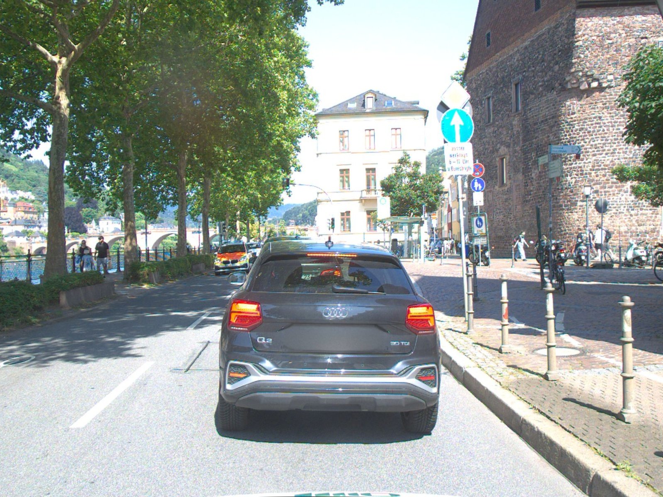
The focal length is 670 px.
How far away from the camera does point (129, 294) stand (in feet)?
69.1

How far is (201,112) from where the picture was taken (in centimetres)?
3487

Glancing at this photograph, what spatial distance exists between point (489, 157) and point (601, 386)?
47.1m

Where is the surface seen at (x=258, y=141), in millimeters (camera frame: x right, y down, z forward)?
(-3901, -5448, 35587)

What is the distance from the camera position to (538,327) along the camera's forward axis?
9.97 m

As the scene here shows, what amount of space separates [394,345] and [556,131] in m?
39.5

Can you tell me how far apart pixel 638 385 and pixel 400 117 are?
210 ft

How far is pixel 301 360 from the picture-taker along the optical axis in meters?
4.85

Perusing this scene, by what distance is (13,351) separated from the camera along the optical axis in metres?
10.2

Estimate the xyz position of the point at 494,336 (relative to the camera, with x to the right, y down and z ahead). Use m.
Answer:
(2.22, 1.15, 9.19)

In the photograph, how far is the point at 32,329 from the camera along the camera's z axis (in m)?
13.1

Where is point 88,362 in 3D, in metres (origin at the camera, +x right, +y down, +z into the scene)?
(-3.21, 1.44, 8.75)

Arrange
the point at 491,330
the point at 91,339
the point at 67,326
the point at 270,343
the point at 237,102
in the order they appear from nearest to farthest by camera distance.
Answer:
1. the point at 270,343
2. the point at 491,330
3. the point at 91,339
4. the point at 67,326
5. the point at 237,102

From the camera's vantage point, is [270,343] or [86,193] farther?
[86,193]

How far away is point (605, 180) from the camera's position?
39.2 m

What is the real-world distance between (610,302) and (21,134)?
25.6m

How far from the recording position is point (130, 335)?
11126 millimetres

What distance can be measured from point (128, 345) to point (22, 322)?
4.29 metres

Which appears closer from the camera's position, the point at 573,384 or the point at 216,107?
the point at 573,384

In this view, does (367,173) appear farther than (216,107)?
Yes

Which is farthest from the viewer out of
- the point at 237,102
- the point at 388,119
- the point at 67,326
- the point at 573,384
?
the point at 388,119

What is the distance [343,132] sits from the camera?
69.3 meters

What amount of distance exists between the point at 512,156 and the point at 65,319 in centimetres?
3830
